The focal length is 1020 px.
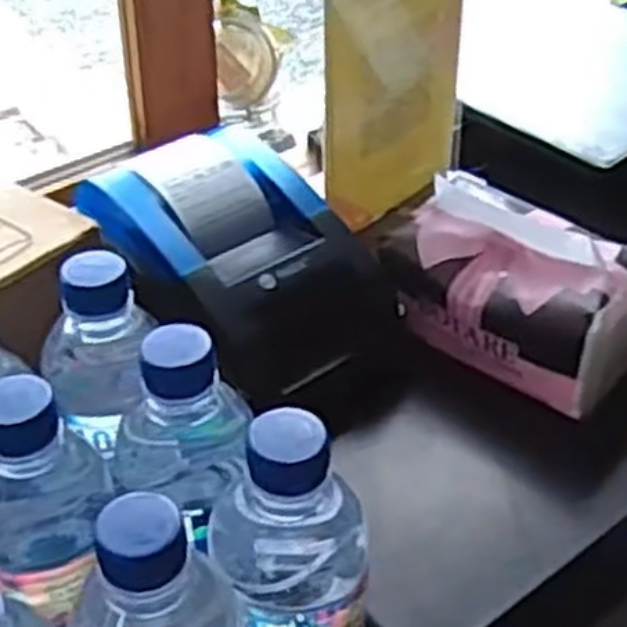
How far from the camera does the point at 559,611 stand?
0.56 meters

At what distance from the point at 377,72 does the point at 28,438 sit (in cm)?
36.1

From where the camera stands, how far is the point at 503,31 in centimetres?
105.8

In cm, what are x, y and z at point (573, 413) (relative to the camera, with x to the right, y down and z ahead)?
(14.2, 5.4, 56.8)

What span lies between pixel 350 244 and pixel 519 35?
0.57 m

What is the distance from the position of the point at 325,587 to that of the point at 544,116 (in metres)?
0.64

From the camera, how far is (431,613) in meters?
0.47

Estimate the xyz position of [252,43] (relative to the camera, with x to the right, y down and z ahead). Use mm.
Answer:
(-52, -230, 855)

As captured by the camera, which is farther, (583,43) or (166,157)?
(583,43)

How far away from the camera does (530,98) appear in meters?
0.96

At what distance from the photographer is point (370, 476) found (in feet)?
1.80

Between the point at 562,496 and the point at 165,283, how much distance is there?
9.45 inches

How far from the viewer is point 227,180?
23.36 inches

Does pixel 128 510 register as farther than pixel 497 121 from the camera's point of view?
No

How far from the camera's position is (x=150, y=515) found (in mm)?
350

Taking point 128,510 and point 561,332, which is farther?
point 561,332

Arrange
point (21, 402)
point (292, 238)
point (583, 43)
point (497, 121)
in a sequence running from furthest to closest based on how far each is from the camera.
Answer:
1. point (583, 43)
2. point (497, 121)
3. point (292, 238)
4. point (21, 402)

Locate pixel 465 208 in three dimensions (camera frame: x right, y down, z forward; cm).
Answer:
(8.9, -6.2, 59.9)

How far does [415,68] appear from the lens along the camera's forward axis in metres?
0.69

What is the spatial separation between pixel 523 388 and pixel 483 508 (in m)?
0.08

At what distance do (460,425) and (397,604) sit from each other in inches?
5.66

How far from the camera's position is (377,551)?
0.50 metres

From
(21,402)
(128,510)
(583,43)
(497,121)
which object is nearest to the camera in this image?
(128,510)
